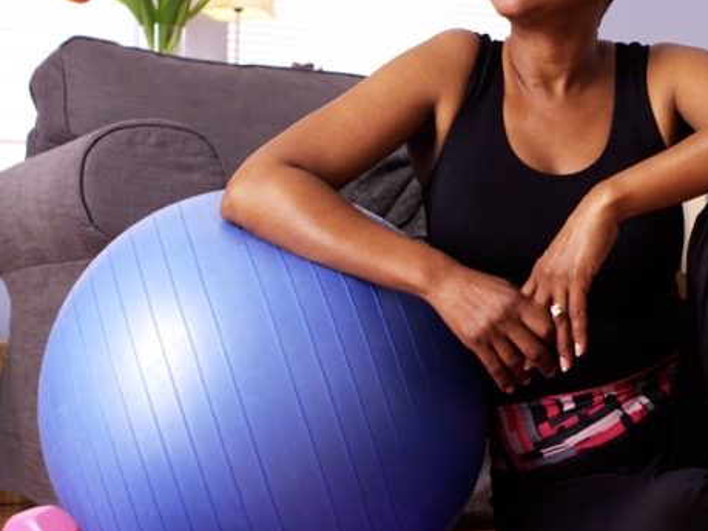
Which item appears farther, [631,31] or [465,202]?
[631,31]

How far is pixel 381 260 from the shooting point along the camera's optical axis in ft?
5.77

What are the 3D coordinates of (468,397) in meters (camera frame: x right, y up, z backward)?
(0.13, -0.15, -1.83)

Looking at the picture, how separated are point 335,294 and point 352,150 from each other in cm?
24

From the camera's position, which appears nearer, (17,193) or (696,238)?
(696,238)

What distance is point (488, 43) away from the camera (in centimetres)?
204

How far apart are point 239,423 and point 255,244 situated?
0.69 feet

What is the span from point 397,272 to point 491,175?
24 centimetres

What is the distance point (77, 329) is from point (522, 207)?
1.71ft

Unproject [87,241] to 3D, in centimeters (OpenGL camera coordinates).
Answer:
(-43, 4, -274)

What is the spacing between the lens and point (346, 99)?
1.96 metres

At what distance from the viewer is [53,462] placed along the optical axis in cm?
191

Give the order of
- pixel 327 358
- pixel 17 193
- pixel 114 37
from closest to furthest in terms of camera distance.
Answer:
1. pixel 327 358
2. pixel 17 193
3. pixel 114 37

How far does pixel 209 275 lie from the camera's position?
5.84 ft

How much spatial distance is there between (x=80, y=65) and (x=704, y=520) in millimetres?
1813

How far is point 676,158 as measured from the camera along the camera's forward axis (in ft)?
5.78

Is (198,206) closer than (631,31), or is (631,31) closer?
(198,206)

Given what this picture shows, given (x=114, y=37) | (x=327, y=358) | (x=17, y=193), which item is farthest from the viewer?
(x=114, y=37)

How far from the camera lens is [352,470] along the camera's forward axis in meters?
1.73

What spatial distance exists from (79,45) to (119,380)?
1.46 m

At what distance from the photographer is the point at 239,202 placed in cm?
183

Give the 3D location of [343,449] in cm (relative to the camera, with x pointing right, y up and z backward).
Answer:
(-1, -19, -172)

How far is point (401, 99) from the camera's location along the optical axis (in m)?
1.95
